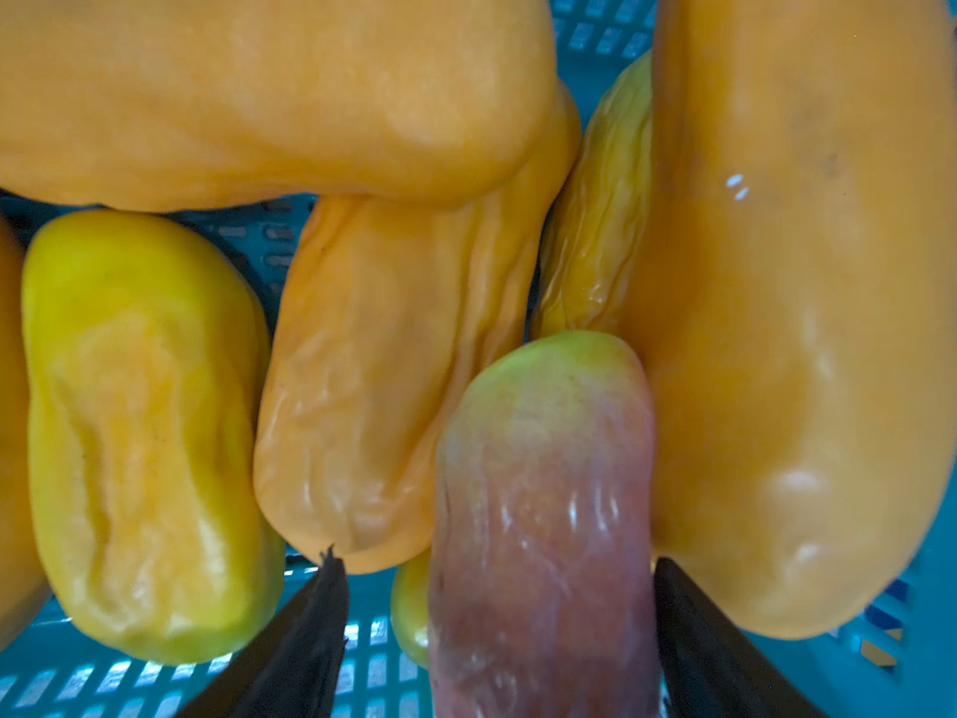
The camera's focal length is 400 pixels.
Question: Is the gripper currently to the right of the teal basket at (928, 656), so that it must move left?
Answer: no

